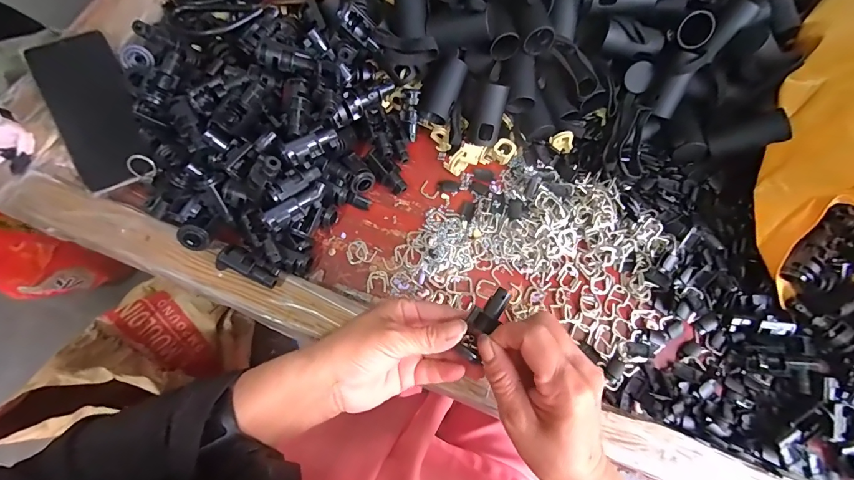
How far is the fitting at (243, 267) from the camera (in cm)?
33.8
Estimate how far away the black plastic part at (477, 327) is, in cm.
26.1
